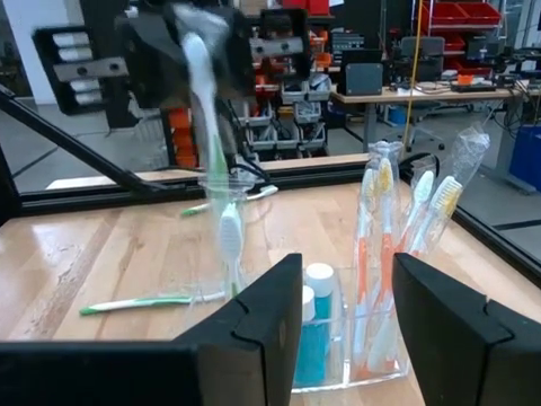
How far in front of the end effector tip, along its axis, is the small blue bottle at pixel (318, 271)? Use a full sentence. For the fingertips to be even with the small blue bottle at pixel (318, 271), the arm must advance 0.171 metres.
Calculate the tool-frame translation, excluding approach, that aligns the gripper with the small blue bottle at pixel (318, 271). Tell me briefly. Move the gripper 0.007 metres left and 0.104 metres down.
